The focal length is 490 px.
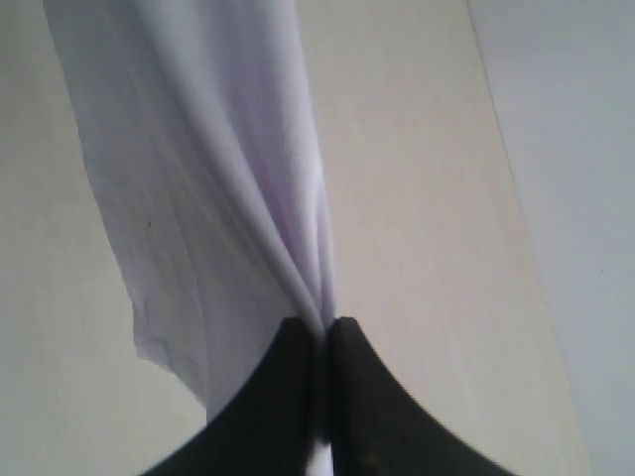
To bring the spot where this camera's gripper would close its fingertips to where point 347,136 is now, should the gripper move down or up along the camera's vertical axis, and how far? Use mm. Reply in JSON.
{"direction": "up", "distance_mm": 115}

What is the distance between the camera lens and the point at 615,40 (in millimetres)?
436

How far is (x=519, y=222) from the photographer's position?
61.1 cm

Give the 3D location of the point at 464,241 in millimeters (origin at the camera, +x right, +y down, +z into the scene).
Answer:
(171, 26, 563)

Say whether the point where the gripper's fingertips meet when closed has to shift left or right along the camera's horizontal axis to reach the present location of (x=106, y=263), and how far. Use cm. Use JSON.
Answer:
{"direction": "left", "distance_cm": 15.3}

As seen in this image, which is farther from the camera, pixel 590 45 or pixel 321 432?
pixel 590 45

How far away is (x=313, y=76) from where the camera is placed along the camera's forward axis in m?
0.466

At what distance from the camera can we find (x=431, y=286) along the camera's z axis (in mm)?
530

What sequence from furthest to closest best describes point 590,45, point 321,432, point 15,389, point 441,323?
point 441,323
point 590,45
point 15,389
point 321,432

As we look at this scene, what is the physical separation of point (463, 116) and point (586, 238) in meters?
0.190

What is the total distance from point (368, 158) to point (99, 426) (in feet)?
1.075

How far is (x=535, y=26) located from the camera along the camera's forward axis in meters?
0.499

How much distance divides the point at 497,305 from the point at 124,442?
1.398 feet

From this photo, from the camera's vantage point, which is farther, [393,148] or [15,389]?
[393,148]

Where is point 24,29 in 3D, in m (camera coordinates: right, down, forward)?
(-0.200, -0.131, 0.339)

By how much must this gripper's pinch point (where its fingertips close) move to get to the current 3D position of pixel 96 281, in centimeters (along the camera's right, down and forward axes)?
(-15.8, 1.1, 23.1)

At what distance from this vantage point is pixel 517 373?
0.594 m

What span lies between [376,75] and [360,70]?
0.068 feet

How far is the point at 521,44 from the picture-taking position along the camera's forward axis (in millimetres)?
520

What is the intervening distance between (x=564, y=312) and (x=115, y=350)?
1.647 feet

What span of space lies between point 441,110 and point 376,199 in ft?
0.476

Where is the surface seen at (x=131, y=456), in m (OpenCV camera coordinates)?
(-0.132, 0.171, 0.355)

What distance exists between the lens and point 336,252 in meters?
0.466

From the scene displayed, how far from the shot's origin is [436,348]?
526mm

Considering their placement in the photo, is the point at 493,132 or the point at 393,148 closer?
the point at 393,148

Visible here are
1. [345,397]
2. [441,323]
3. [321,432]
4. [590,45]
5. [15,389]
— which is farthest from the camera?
[441,323]

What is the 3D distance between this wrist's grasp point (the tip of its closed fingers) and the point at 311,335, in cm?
1.8
